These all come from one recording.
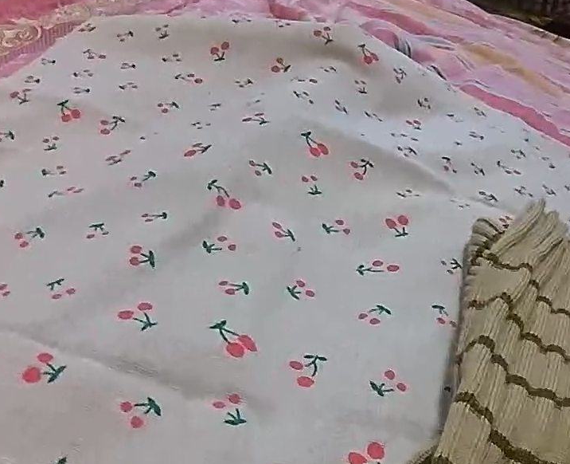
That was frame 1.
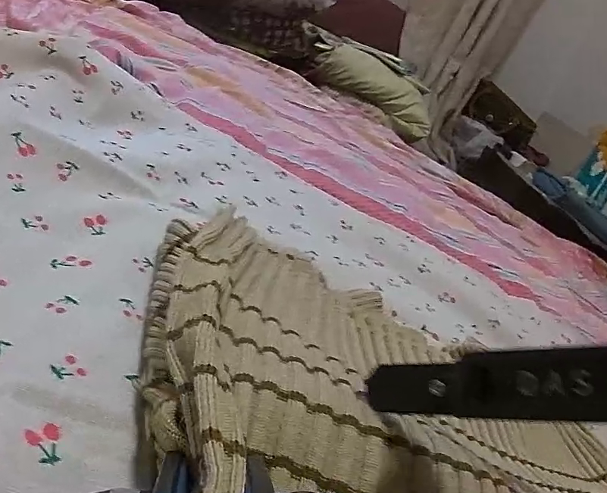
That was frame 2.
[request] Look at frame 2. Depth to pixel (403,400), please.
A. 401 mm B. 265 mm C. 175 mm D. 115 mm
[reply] C. 175 mm
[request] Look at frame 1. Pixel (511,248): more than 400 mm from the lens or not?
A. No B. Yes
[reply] A. No
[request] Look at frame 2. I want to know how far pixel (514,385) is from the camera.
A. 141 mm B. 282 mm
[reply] A. 141 mm
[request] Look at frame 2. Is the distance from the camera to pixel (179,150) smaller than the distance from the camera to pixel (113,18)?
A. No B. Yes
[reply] B. Yes
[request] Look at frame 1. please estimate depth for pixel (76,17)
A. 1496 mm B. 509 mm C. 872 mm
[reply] B. 509 mm
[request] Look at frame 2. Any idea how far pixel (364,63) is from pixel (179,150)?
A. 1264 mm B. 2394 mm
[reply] A. 1264 mm
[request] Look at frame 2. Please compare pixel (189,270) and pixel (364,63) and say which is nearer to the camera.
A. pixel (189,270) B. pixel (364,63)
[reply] A. pixel (189,270)
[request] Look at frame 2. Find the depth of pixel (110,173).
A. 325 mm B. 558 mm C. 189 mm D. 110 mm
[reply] A. 325 mm
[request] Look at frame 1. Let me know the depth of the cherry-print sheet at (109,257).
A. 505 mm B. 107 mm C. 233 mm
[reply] C. 233 mm
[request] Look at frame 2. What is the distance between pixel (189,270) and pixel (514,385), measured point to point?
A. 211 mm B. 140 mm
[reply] B. 140 mm
